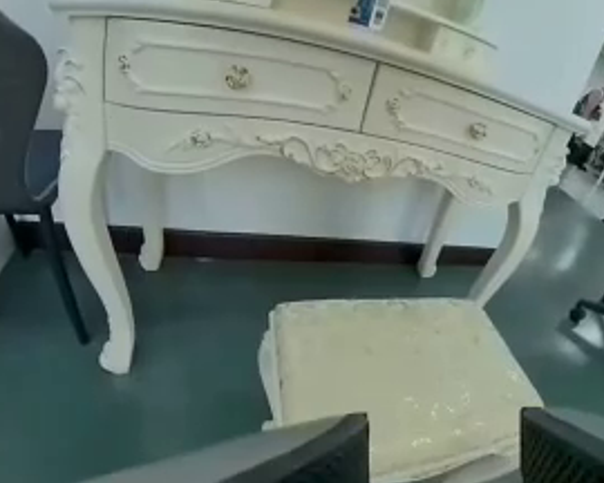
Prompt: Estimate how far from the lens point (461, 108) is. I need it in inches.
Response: 20.7 inches

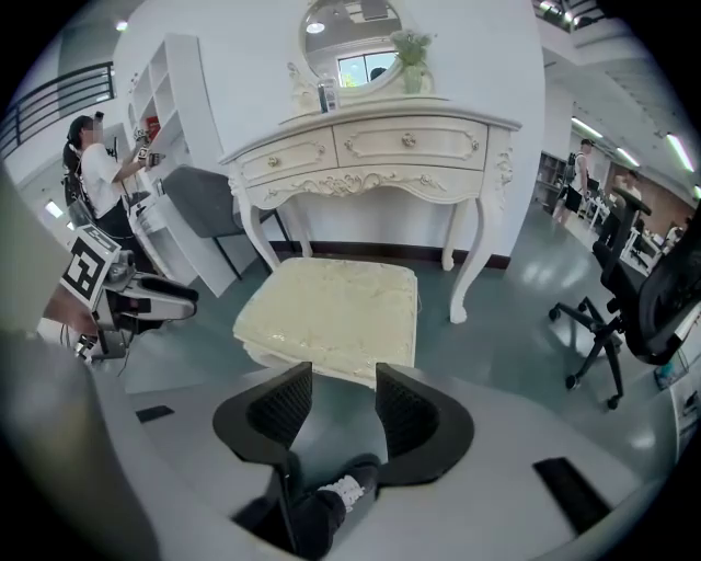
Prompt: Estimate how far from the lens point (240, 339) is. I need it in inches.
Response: 12.2 inches

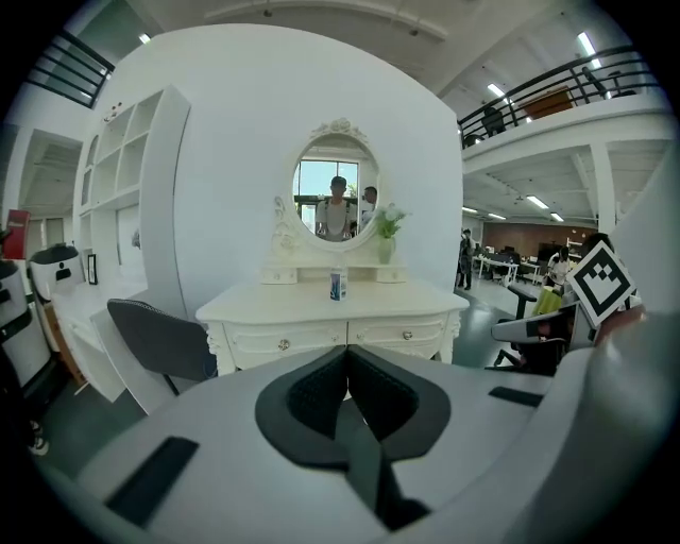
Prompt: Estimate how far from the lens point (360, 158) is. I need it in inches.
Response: 31.3 inches

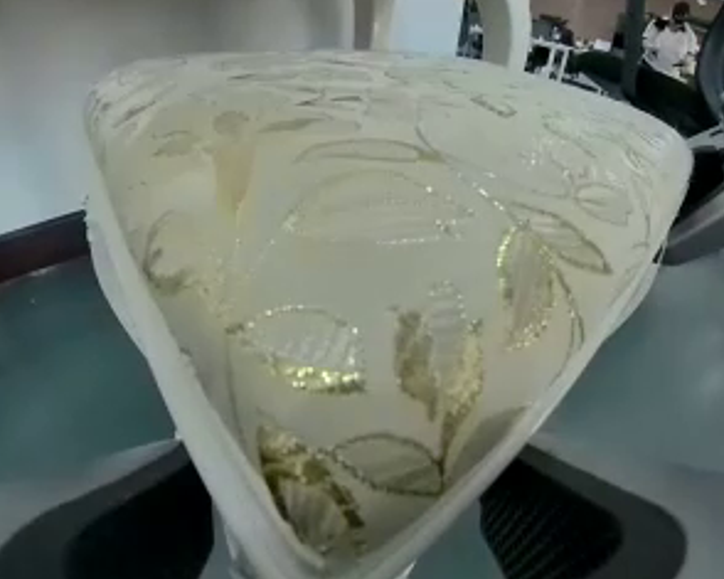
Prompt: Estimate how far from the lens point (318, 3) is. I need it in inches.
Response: 27.6 inches

